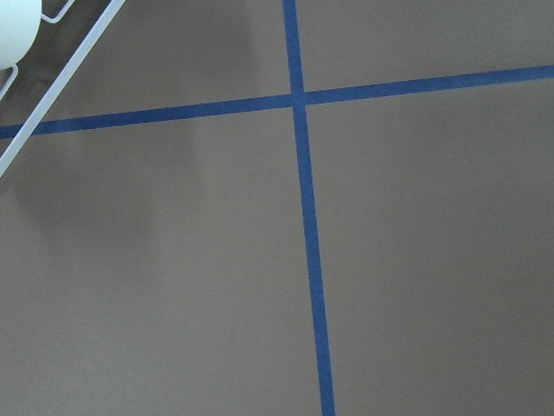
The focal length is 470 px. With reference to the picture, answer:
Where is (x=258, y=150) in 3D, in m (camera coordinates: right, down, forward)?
(-0.014, -0.044, 0.360)

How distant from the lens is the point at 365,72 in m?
0.36

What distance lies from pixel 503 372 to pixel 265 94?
0.901ft

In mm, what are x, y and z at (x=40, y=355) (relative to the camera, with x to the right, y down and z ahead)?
(-185, 115, 363)

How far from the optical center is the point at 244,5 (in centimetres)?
36.0

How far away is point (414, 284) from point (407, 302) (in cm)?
1.5

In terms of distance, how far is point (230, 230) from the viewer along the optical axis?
36.1 cm

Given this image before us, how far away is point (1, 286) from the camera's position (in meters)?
0.36

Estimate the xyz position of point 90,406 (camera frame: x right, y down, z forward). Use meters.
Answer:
(-0.144, 0.154, 0.363)

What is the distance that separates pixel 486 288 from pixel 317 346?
0.13 metres

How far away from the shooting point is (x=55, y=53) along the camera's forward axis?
1.177 ft

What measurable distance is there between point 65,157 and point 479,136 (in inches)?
12.47

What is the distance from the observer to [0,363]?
1.193ft

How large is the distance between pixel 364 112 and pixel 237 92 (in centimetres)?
9.8

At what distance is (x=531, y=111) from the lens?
35.7cm

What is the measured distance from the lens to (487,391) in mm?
358

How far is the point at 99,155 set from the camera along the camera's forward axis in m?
0.36

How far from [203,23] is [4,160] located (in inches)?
7.31
